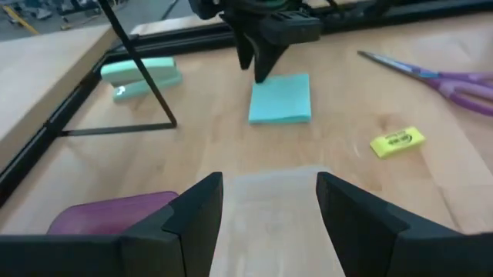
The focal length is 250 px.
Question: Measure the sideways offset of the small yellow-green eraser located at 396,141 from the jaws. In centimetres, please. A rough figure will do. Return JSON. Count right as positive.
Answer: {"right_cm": 14}

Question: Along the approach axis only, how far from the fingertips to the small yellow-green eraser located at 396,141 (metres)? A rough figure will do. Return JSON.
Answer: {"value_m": 0.14}

